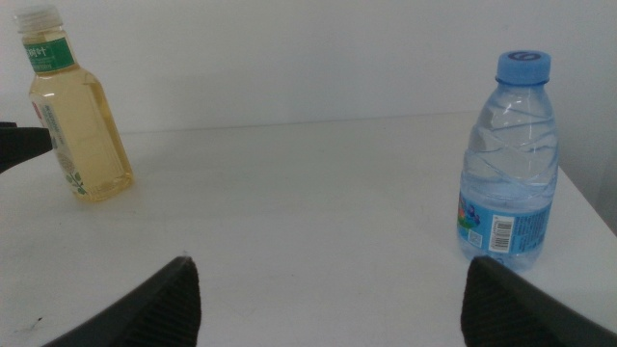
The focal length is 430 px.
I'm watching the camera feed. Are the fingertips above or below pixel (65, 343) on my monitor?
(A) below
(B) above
(B)
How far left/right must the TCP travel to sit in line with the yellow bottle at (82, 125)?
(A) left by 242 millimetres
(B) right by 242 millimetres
(A)
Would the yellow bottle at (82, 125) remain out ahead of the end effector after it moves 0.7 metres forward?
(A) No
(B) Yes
(A)
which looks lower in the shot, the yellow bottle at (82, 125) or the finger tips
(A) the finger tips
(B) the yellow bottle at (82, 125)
(A)
